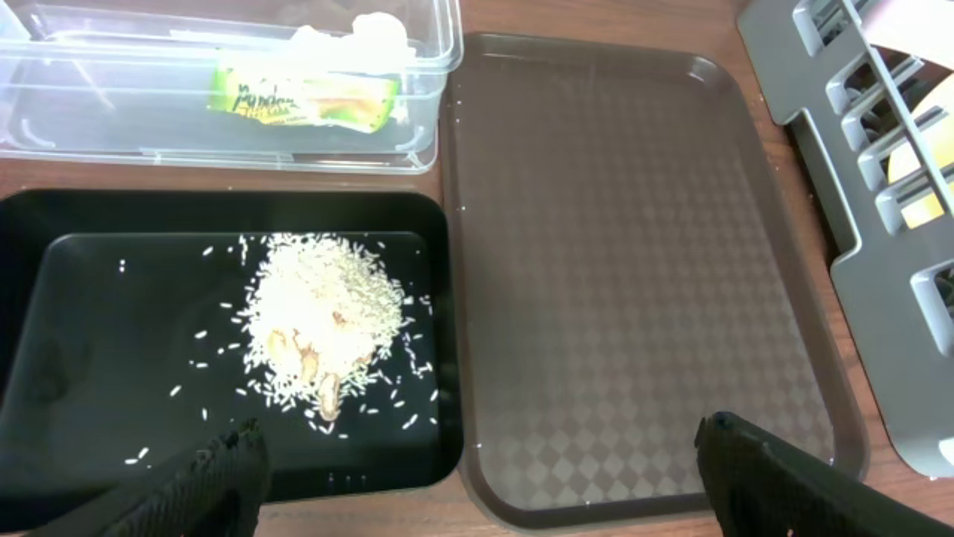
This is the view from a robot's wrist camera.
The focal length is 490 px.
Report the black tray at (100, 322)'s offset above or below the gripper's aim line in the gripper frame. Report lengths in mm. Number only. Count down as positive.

89

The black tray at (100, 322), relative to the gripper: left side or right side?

left

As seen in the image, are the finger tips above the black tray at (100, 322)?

no

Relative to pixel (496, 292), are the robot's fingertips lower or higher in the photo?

lower

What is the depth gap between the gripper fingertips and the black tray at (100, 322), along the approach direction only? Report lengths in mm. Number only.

182

